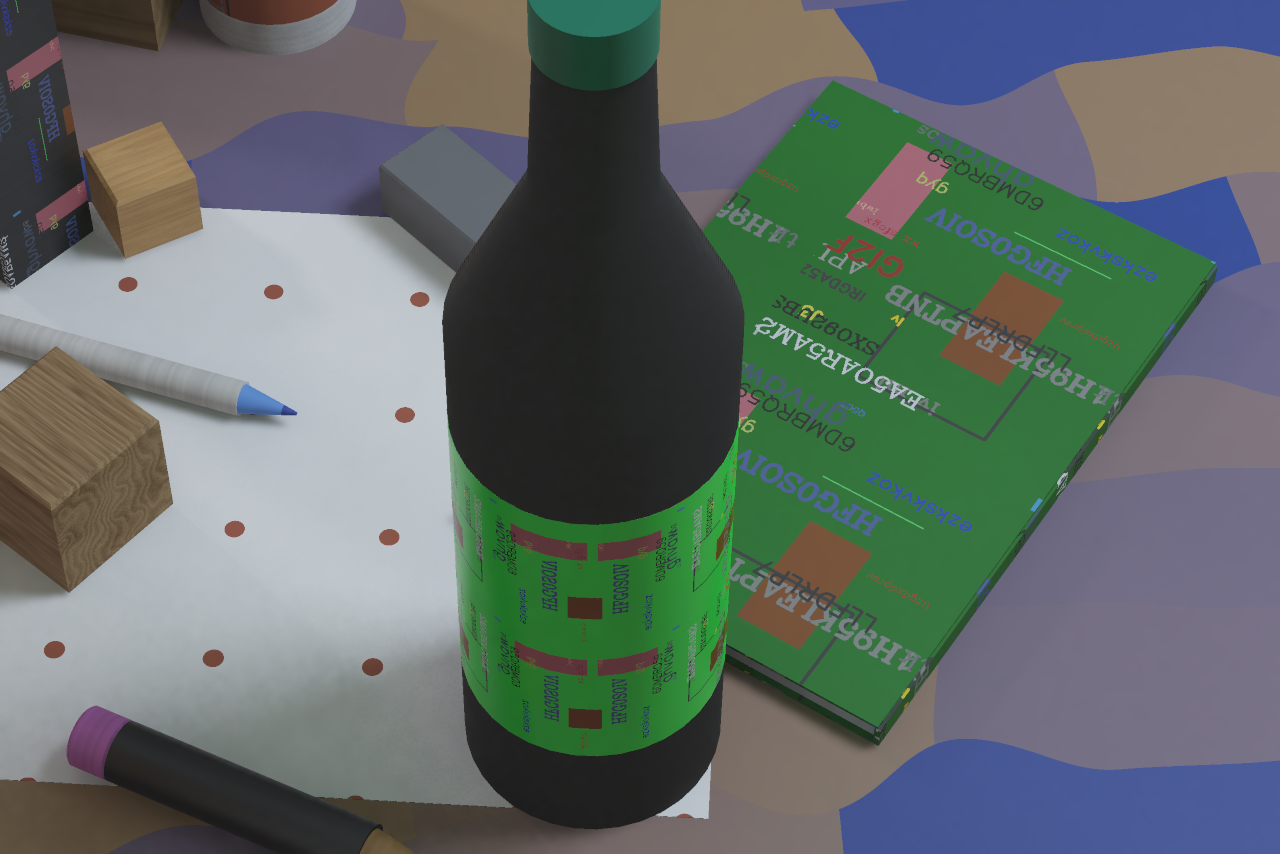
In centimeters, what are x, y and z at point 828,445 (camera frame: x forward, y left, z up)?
(101.0, -5.9, -0.6)

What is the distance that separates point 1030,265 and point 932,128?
6.7 centimetres

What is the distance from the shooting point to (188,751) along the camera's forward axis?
0.929m

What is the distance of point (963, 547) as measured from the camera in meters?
0.987

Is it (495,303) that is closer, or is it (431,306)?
(495,303)

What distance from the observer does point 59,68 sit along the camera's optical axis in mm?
1010

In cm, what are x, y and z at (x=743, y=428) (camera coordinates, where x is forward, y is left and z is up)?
(101.4, -3.2, 0.0)

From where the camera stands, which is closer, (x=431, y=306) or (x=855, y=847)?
(x=855, y=847)

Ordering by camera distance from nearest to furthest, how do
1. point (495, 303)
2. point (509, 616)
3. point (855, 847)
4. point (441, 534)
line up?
1. point (495, 303)
2. point (509, 616)
3. point (855, 847)
4. point (441, 534)

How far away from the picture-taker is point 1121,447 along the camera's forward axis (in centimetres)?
102.3

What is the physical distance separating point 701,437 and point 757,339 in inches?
9.13

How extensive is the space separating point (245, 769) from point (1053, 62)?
396mm

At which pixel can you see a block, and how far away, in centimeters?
(75, 469), 95.7 centimeters

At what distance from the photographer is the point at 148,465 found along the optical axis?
97.9 cm

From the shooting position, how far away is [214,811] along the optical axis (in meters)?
0.921

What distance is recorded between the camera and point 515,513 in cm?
82.2

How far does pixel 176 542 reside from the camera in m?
0.996

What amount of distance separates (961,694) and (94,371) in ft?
0.963

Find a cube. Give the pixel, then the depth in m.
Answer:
[143,189], 1.047 m
